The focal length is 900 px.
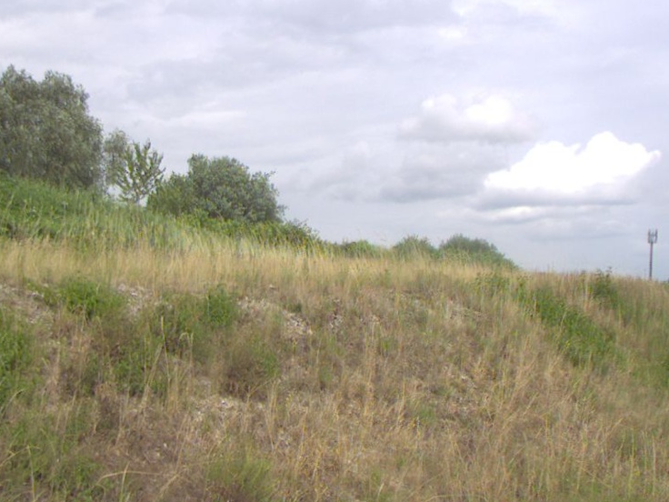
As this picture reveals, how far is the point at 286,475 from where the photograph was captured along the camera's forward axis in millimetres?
7178

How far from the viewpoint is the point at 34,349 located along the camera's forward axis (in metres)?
6.89

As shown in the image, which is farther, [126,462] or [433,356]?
[433,356]

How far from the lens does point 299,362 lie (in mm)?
9228

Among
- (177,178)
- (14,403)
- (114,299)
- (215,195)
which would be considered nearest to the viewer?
(14,403)

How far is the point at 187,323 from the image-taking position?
8.51 metres

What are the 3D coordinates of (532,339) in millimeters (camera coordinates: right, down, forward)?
(2919, 1300, 14036)

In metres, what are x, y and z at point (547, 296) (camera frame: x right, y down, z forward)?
(3.94, 0.86, 17.67)

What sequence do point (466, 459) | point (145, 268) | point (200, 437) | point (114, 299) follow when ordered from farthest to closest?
point (145, 268), point (466, 459), point (114, 299), point (200, 437)

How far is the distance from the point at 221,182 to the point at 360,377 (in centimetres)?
6613

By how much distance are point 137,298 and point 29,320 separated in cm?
159

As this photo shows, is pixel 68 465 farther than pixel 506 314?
No

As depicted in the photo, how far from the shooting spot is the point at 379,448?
848 centimetres

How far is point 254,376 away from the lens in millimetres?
8226

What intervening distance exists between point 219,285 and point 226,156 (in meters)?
66.6

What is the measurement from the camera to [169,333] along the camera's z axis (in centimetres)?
818

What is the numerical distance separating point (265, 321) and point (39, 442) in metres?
3.88

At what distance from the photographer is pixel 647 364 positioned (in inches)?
692

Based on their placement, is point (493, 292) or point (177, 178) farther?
point (177, 178)

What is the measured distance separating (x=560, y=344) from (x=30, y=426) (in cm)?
1008

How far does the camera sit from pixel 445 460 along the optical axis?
8.92m

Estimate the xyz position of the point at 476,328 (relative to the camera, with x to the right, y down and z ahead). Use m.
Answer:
(1.99, 1.09, 13.24)

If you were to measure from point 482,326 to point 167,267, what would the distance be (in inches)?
194
